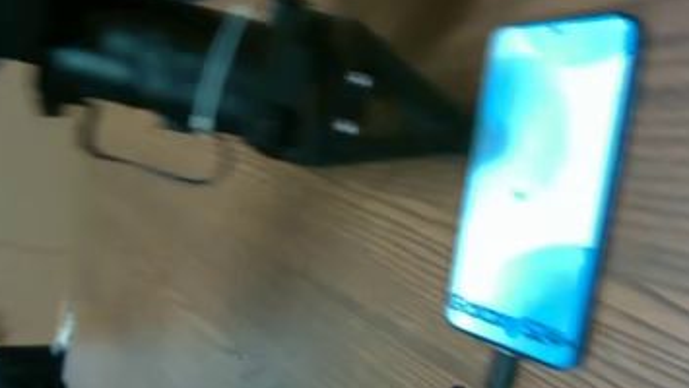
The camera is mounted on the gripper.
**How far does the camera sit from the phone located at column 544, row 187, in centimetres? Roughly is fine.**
Maybe 30cm.

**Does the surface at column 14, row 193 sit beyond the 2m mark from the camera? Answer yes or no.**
no

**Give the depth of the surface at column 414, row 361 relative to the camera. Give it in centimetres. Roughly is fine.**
I'd say 37cm.

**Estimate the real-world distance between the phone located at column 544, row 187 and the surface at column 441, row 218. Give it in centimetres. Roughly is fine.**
Straight line: 7cm.

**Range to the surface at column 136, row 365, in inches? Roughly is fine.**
I'd say 26in.

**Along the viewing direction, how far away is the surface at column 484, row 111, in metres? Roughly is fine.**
Depth: 0.34m.

